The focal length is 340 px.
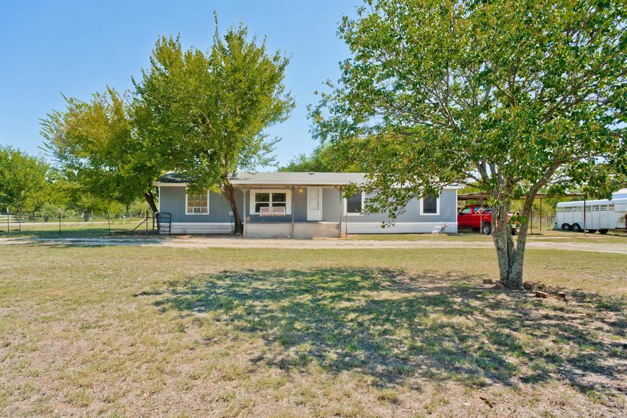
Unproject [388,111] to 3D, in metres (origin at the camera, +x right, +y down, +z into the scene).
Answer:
(1.63, -2.13, 7.48)

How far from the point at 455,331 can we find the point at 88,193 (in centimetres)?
2028

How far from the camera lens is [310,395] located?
2682 millimetres

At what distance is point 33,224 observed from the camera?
29797 mm

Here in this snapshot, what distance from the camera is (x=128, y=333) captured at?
3.98 meters

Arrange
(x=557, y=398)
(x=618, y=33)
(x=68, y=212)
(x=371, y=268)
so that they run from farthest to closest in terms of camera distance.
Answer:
(x=68, y=212) > (x=371, y=268) > (x=618, y=33) > (x=557, y=398)

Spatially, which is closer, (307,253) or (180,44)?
(307,253)

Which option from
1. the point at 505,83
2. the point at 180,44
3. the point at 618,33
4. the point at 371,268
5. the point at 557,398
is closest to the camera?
the point at 557,398

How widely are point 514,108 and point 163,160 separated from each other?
14.7 metres

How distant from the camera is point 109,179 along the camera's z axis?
17.1 metres

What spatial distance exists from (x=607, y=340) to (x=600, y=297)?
243cm

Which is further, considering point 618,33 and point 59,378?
point 618,33

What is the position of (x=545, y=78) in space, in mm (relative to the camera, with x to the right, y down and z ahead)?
(3564, -2010, 5285)

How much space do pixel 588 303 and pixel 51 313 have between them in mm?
8036

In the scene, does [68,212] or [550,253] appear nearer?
[550,253]

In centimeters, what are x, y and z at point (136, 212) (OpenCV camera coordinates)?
(-2497, 56, 4841)

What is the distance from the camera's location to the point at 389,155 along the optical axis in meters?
6.07

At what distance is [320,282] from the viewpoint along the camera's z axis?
696 centimetres

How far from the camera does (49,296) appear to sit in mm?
5520

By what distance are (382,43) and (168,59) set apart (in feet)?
45.6

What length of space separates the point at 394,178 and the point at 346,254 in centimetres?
543

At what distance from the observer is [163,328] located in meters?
4.18

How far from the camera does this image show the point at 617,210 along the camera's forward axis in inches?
795
